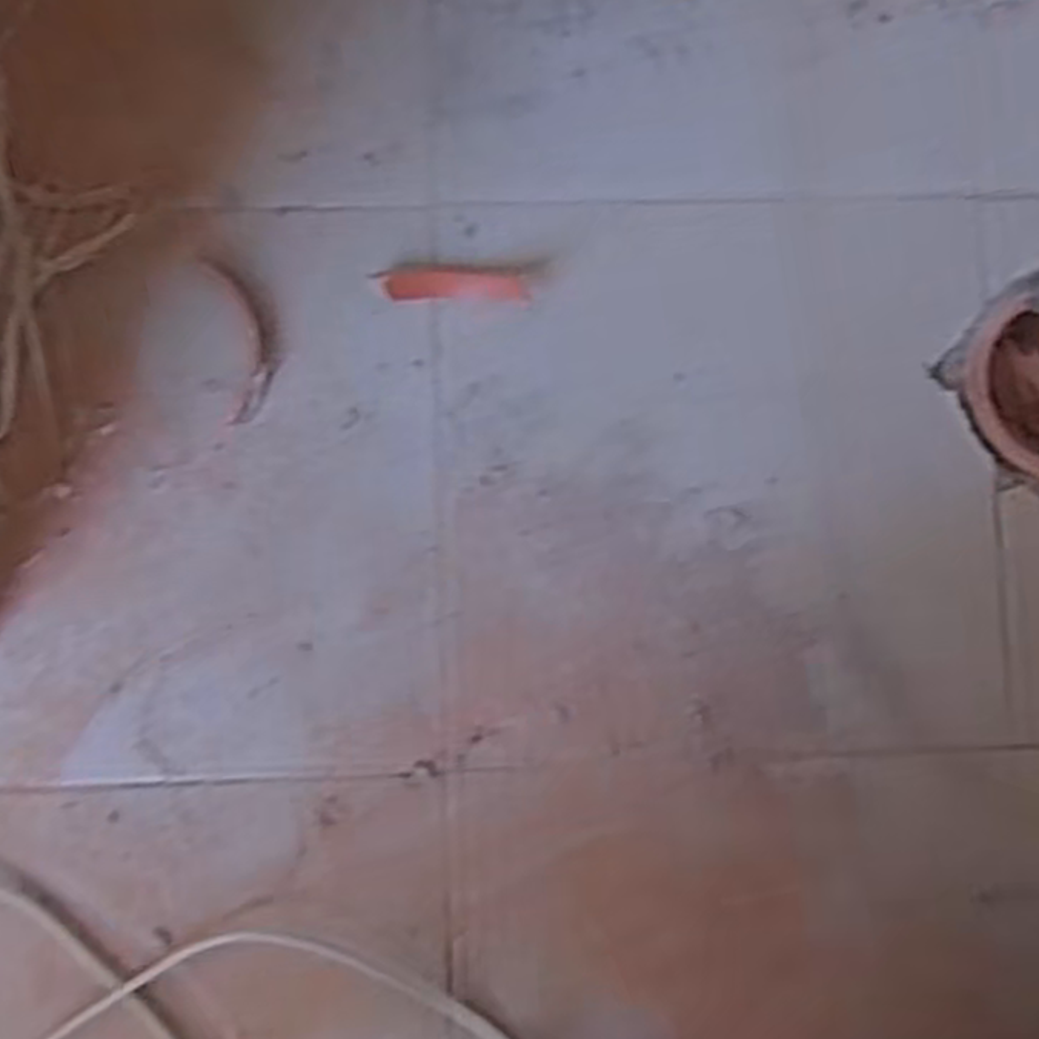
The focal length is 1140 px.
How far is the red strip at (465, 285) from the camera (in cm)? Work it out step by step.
Endpoints: (379, 284), (532, 284)
Real size ≈ 8.1 cm
Apparent size = 532 − 379 = 153 px
Distance = focal length × real size / apparent size = 1140 × 8.1 / 153 = 60.4 cm
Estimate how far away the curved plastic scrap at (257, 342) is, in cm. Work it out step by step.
Endpoints: (216, 254), (252, 421)
Real size ≈ 8.8 cm
Apparent size = √((252 − 216)² + (421 − 254)²) = 171 px
Distance = focal length × real size / apparent size = 1140 × 8.8 / 171 = 58.7 cm
